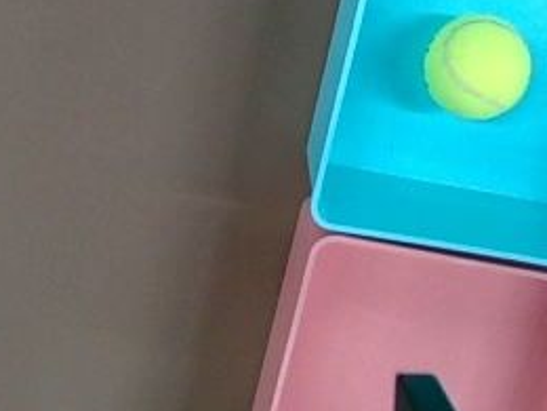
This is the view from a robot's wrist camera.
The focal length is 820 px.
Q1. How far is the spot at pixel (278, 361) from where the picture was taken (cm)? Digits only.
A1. 54.6

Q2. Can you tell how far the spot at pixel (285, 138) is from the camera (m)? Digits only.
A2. 0.568

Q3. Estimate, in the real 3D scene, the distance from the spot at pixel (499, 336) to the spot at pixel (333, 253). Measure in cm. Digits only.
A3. 14.4

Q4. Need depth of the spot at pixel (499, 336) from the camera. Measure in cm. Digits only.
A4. 63.6

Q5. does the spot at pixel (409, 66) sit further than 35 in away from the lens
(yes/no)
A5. No

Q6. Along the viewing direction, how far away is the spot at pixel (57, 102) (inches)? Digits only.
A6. 21.4

